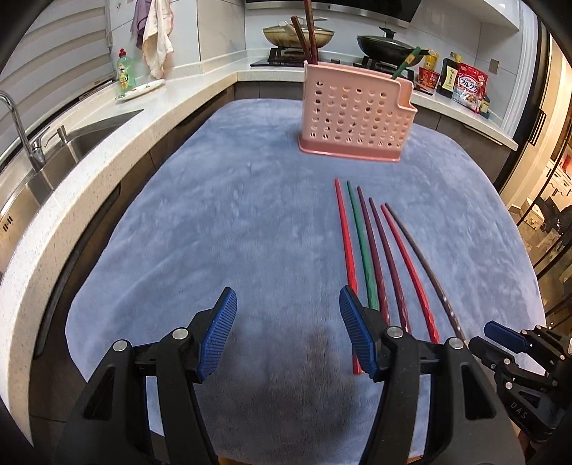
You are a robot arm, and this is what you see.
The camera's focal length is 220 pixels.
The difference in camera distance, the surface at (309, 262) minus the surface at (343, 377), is 6.8 cm.
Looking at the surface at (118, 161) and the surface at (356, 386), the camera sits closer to the surface at (356, 386).
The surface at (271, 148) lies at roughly 34.3 cm from the camera.
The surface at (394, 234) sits 24.0 cm from the camera.
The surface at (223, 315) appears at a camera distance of 9.8 cm.
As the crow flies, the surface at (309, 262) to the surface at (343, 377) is 11.4 cm.
